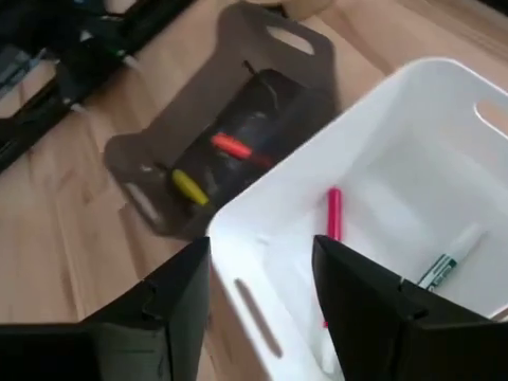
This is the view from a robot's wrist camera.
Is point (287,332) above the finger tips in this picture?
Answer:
No.
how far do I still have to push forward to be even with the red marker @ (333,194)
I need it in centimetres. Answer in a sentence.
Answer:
Moving straight along its axis, the tool tip reaches the level of the red marker @ (333,194) after 16.3 cm.
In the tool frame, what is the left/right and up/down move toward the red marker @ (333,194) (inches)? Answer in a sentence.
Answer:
To center the red marker @ (333,194) on the tool axis, the gripper moves 2.8 in right and 1.7 in down.
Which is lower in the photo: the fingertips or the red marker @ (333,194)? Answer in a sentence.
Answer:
The fingertips are lower in the photo.
